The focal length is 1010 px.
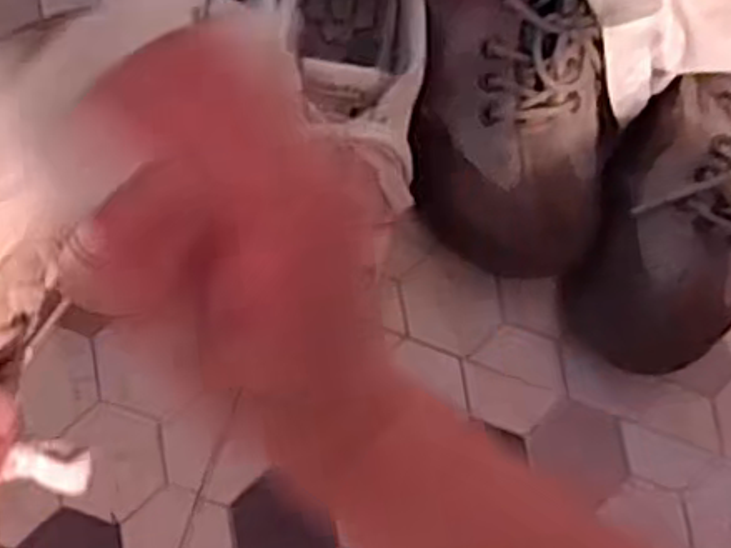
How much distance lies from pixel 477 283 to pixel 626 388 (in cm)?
10.9

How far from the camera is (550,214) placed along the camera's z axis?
0.541m

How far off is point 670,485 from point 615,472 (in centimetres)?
3.3

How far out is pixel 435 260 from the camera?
0.593 metres

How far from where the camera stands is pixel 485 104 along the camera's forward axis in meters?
0.546

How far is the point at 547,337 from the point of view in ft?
1.994

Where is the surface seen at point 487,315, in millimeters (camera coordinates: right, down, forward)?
(67, 24, 602)

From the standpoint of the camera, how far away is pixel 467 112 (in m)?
0.549

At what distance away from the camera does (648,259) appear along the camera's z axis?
56.5 centimetres

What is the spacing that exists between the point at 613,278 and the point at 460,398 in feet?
0.346

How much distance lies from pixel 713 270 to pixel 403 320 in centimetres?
16.3

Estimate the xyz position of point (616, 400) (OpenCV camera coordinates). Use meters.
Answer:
(0.142, 0.074, 0.622)

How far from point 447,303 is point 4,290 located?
361mm

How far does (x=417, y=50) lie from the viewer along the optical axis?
524mm

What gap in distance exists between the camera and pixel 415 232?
586 millimetres

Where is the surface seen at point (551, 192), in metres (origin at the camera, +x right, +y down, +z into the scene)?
(0.094, -0.042, 0.549)

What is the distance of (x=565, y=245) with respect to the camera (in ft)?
1.807

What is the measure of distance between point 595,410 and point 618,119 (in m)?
0.168
